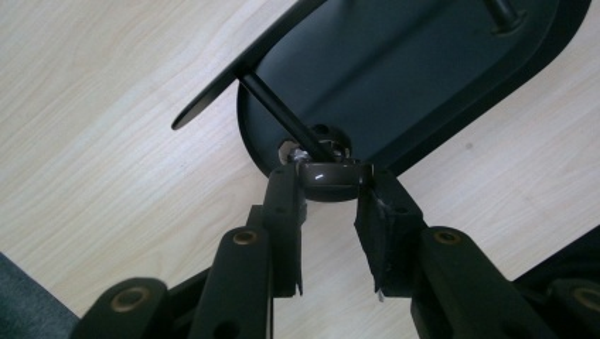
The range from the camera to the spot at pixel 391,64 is 259 millimeters.
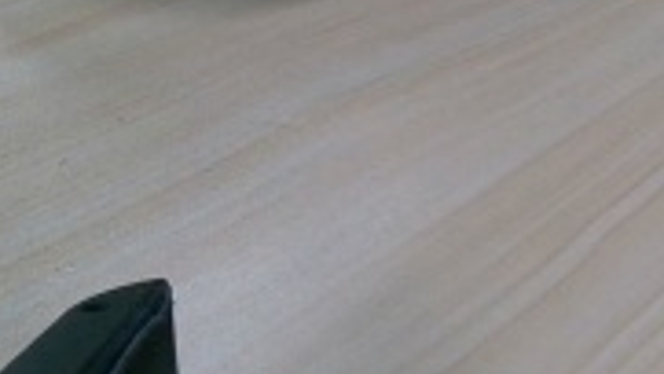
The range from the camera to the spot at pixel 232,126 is 181 millimeters.
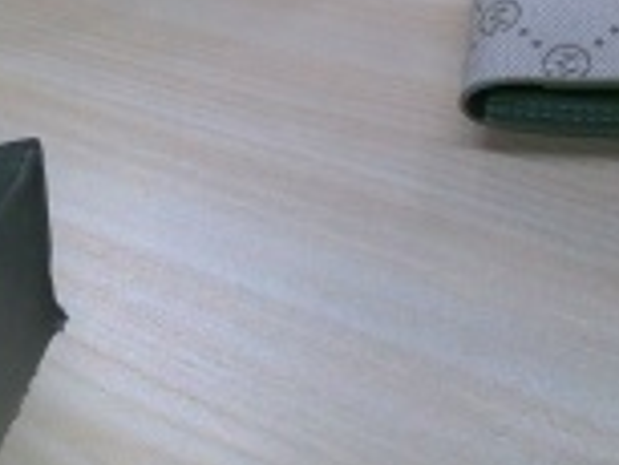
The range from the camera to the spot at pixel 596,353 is 157 millimeters.
